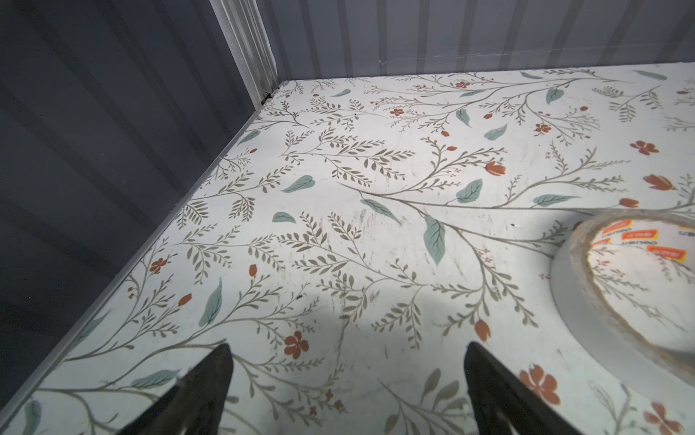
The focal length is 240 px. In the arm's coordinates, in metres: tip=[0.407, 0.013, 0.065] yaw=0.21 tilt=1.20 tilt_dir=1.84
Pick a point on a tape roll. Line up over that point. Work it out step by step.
Tape roll: pixel (632, 286)
Where the gripper would land: (360, 385)
Offset right in the image ~ 0.158 m
Offset up in the image ~ 0.039 m
Image right, in the arm's axes = (cos(yaw), sin(yaw)) = (cos(0.21), sin(0.21)) = (0.978, 0.208)
Image up, in the arm's axes = (-sin(yaw), cos(yaw)) = (-0.208, 0.978)
Move = offset right * image right + offset up * image up = 0.158 * (0.978, 0.208) + 0.039 * (-0.208, 0.978) = (0.146, 0.071) m
New position = tip + move = (0.407, 0.013) + (0.146, 0.071) = (0.553, 0.084) m
Distance to move = sqrt(0.146**2 + 0.071**2) = 0.162 m
Lined up to begin with (within 0.02 m)? 0.162 >= 0.02, so no
